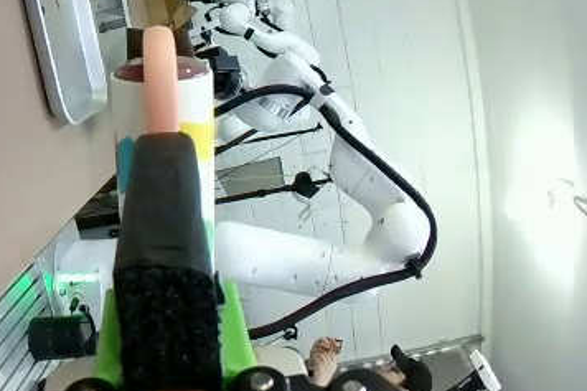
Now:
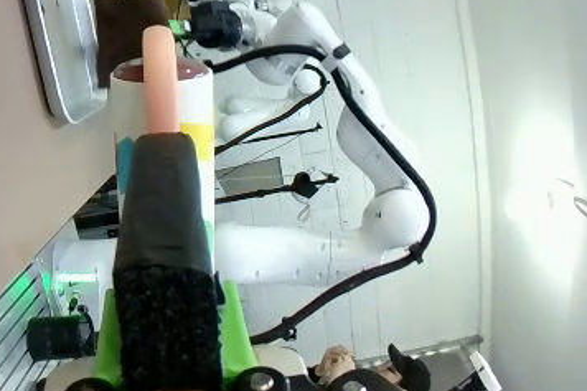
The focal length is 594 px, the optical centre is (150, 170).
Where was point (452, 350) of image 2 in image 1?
[453, 349]
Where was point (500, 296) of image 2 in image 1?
[501, 295]
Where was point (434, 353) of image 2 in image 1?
[434, 353]
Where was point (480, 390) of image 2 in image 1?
[480, 388]
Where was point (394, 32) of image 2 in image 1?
[395, 31]
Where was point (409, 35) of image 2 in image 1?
[410, 35]
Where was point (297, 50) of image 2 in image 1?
moved
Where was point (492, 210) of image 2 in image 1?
[492, 209]
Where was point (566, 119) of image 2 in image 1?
[566, 118]
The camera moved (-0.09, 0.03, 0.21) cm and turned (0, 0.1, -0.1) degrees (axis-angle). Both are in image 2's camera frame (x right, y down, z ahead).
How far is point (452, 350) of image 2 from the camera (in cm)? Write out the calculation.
Same point in image 1: (453, 349)
Lens distortion: too large to triangulate
Estimated depth ≈ 406.6 cm
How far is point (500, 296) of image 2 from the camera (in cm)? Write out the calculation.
Same point in image 1: (501, 295)
Lens distortion: too large to triangulate
Estimated depth ≈ 363.4 cm
